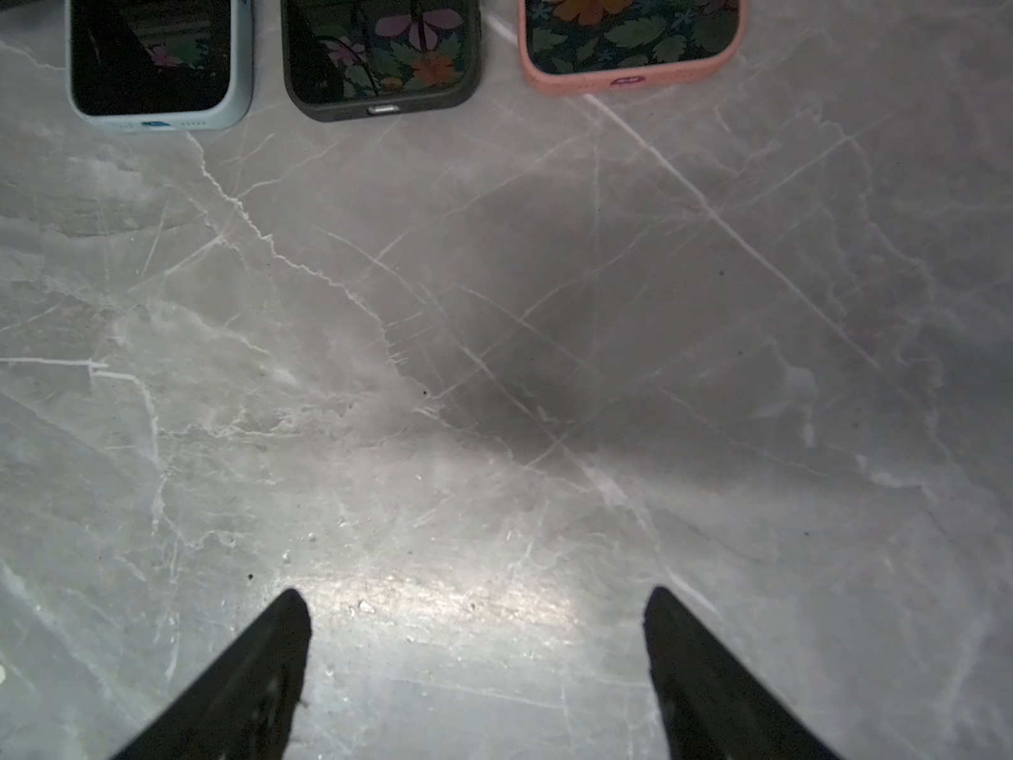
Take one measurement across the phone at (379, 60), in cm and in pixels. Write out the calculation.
Actual size ≈ 7.4 cm
Edge pixels: (283, 60), (480, 60)
Apparent size = 480 - 283 = 197 px
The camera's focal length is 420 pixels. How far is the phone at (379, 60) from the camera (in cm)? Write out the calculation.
Depth = focal length * actual size / apparent size = 420 * 7.4 / 197 = 15.8 cm
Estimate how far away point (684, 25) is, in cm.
14.2
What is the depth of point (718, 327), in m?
0.15
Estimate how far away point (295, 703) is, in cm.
9.0
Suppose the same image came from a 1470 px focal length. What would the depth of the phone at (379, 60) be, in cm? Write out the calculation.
Depth = focal length * actual size / apparent size = 1470 * 7.4 / 197 = 55.2 cm
